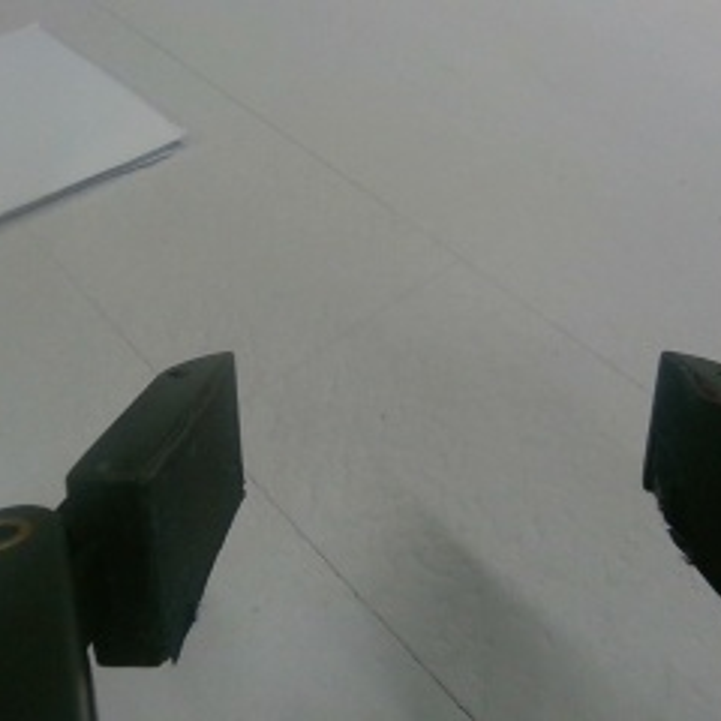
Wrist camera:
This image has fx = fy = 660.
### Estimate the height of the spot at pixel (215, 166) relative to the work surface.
0.0 cm

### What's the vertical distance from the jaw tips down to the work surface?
4.2 cm

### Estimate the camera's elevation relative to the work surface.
13.2 cm

